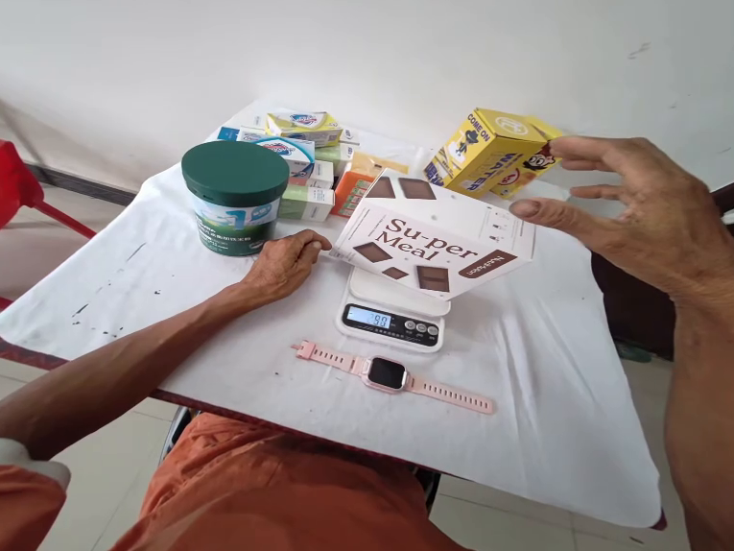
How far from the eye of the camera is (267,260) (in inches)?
12.70

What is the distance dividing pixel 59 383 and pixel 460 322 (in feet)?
1.398

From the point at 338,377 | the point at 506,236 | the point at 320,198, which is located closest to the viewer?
the point at 506,236

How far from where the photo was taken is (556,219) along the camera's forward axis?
0.224m

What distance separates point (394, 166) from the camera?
429mm

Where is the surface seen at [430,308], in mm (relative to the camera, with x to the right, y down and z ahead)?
(73, 52, 404)

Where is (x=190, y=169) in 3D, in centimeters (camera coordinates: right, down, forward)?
(-16.2, -12.9, 25.0)

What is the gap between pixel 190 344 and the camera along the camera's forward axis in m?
0.275

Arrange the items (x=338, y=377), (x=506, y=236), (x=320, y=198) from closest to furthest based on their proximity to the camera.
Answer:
(x=506, y=236)
(x=338, y=377)
(x=320, y=198)

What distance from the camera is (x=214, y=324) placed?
285 millimetres

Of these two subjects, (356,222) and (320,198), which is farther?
(320,198)

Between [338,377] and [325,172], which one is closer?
[338,377]

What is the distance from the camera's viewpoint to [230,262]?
37.8cm

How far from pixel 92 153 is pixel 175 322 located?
105.2cm

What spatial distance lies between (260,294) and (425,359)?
0.222m

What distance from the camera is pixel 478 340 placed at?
444 millimetres

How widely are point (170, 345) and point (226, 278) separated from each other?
0.133 metres

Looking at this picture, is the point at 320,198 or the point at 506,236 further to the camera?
the point at 320,198

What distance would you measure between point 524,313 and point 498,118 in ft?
1.288

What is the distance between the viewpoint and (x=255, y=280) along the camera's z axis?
31.2 cm

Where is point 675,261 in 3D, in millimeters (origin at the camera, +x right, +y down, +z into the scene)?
(178, -13, 218)

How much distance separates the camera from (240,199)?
0.266 meters

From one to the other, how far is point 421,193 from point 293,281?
0.175 metres
